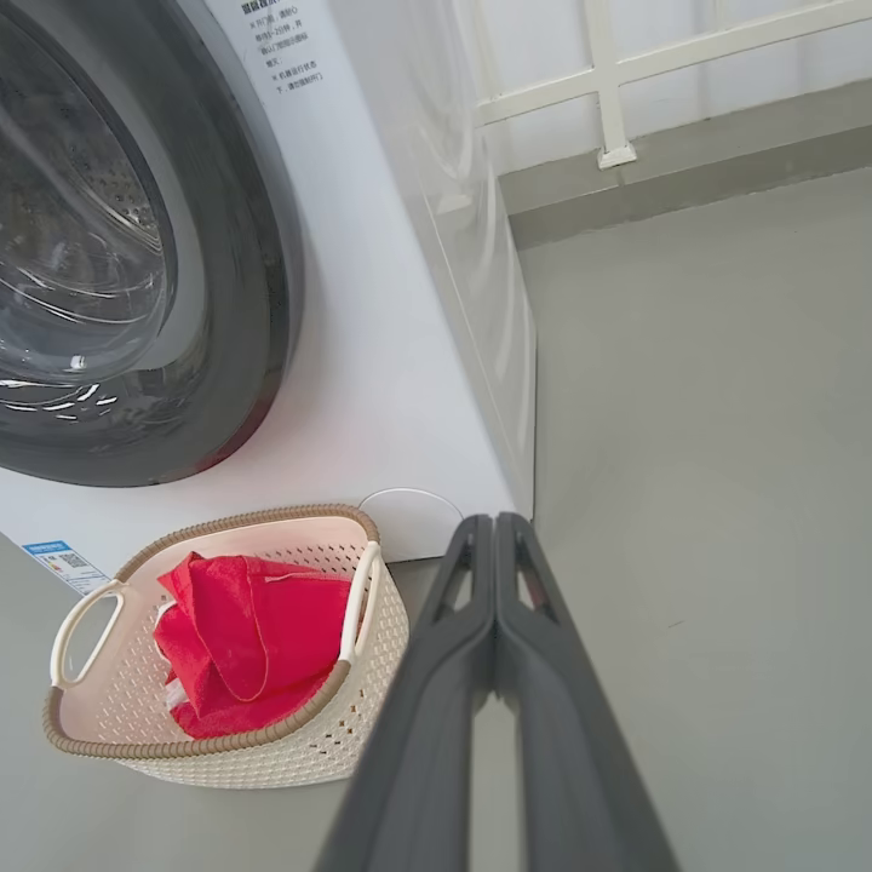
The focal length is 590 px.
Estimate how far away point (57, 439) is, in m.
0.55
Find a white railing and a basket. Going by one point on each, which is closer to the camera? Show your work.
White railing: pixel (671, 56), depth ~ 110.9 cm
Basket: pixel (105, 710), depth ~ 55.4 cm
Depths: 55.4 < 110.9
Closer: basket
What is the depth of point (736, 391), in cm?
74.8
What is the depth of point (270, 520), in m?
0.61
